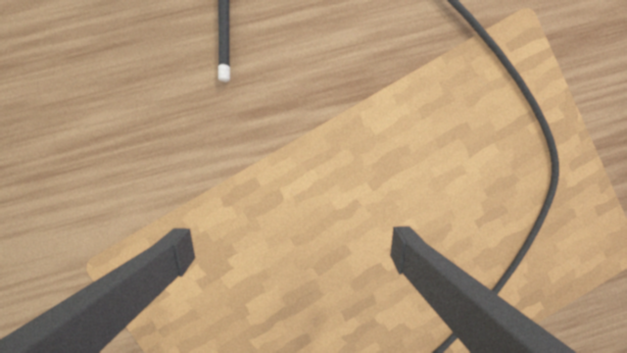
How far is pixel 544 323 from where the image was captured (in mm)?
220

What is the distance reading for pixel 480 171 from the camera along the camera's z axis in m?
0.203

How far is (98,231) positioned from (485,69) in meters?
0.319

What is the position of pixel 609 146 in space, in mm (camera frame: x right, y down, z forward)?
(248, -25, 212)

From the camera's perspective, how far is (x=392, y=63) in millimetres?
194

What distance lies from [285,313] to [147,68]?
21.0 centimetres

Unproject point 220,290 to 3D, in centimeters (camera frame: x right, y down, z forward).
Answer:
(-7.1, 8.8, 19.5)

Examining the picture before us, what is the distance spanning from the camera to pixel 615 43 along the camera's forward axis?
0.674ft

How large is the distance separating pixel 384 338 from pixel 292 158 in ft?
0.542

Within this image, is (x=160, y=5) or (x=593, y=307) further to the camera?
(x=593, y=307)

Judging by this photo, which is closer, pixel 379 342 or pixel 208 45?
pixel 208 45

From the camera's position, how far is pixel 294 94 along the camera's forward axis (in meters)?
0.191

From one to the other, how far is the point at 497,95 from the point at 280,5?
0.180 m

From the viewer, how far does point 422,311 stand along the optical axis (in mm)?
208

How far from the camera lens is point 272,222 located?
0.194m

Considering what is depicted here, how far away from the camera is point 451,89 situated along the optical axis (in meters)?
0.196
